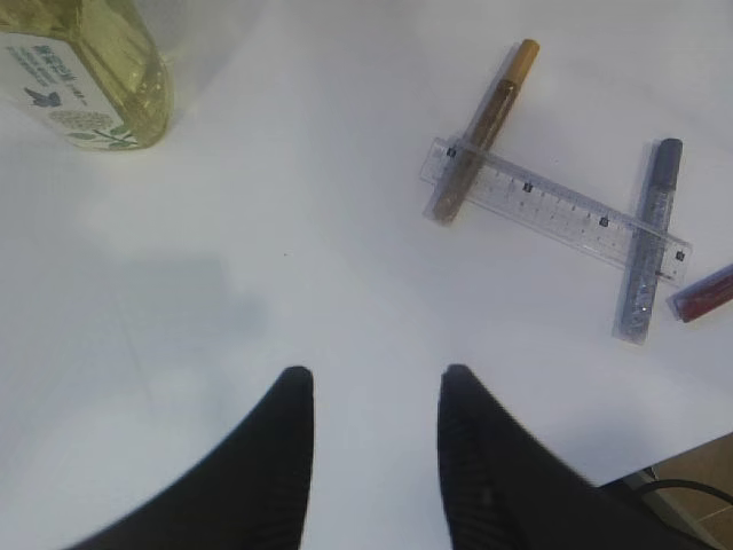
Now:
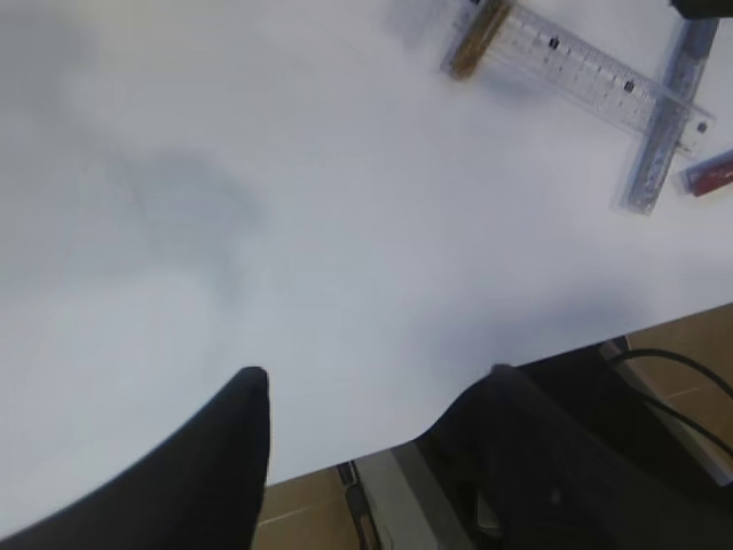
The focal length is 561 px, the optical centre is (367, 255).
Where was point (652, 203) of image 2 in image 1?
[643, 331]
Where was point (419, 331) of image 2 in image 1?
[424, 479]
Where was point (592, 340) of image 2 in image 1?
[604, 478]
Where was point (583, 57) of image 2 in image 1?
[557, 198]
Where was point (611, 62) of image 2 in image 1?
[583, 201]
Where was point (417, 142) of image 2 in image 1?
[407, 285]
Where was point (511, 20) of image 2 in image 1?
[486, 169]
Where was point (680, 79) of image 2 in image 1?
[652, 211]
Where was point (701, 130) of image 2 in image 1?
[679, 258]
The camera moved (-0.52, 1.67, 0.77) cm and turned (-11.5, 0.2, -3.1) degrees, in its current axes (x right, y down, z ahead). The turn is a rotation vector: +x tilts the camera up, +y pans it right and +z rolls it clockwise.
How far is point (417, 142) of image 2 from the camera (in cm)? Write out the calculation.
In image 1: (407, 285)
Lens distortion: small
Corrected for the turn = (407, 285) rotated by (11.5, -0.2, 3.1) degrees = (407, 174)
Disparity in y = 174 − 142 = 32 px
Pixels from centre = 174 − 255 = -81 px
Depth = (focal length × move down − pixels from centre × move ahead) / disparity = (561 × 1.67 − (-81) × 0.77) / 32 = (936.87 − (-62.37)) / 32 = 999.24 / 32 = 31.2 cm
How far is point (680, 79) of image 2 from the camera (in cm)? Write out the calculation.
In image 1: (652, 211)
Lens distortion: small
Corrected for the turn = (652, 211) rotated by (11.5, -0.2, 3.1) degrees = (664, 111)
Disparity in y = 111 − 79 = 32 px
Pixels from centre = 111 − 255 = -144 px
Depth = (focal length × move down − pixels from centre × move ahead) / disparity = (561 × 1.67 − (-144) × 0.77) / 32 = (936.87 − (-110.88)) / 32 = 1047.75 / 32 = 32.7 cm
